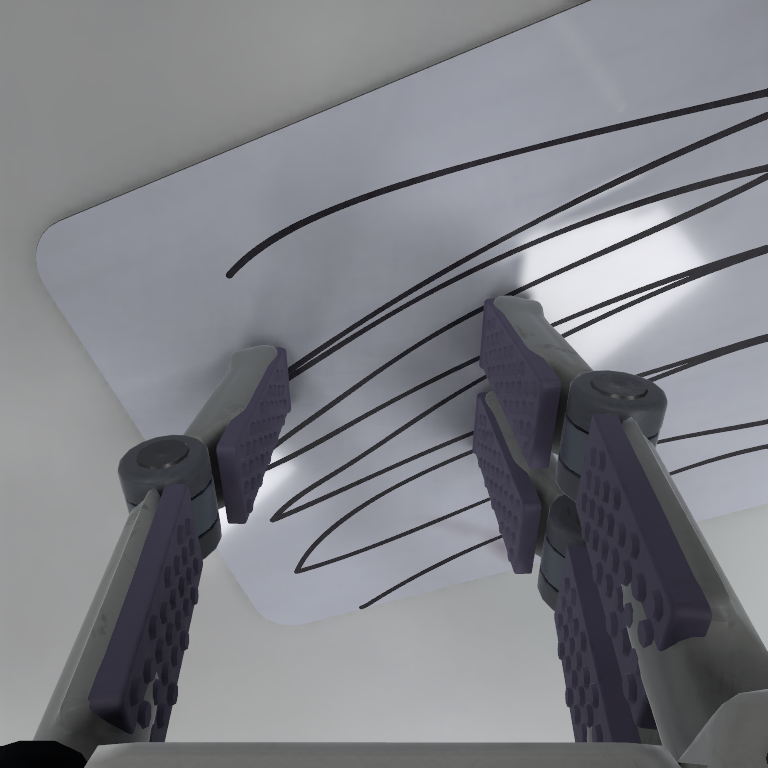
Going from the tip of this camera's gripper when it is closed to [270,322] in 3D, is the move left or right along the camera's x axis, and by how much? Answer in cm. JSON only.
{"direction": "left", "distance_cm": 2.9}

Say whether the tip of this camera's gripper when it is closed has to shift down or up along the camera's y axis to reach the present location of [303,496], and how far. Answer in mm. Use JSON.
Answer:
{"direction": "down", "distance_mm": 27}

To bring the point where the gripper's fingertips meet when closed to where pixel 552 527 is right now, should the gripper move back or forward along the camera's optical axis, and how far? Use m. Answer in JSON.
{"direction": "back", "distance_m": 0.030}

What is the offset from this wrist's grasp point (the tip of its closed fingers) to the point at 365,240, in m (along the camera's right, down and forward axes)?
(-0.004, -0.040, 0.000)

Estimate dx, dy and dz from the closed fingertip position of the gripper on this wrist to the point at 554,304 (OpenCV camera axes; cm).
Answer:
(4.2, -2.6, 0.7)

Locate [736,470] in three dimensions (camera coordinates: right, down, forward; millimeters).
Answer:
(101, 25, 159)

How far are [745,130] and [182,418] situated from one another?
15.2 cm

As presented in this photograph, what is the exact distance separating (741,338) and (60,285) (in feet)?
0.561

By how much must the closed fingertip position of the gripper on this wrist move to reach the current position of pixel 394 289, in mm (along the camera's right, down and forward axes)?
(3, -29, 5)

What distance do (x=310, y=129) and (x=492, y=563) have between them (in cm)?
13.5

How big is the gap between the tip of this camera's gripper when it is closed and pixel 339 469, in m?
0.037

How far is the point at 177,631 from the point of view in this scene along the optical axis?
79 mm

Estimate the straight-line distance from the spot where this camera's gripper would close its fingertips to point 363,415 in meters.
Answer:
0.022

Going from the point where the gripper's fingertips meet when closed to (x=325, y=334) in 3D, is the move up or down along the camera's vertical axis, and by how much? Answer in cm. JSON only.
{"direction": "up", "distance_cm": 1.9}

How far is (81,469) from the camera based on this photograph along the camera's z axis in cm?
16.3

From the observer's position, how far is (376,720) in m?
0.215

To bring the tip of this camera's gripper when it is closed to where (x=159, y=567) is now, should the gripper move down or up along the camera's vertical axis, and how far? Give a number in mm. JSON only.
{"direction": "down", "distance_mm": 18}

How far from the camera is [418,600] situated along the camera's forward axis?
0.612ft

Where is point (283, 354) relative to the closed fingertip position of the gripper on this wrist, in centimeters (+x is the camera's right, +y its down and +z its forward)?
(-2.5, -1.4, 0.9)

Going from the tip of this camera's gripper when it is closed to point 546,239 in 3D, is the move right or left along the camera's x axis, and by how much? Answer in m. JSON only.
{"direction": "right", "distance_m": 0.038}
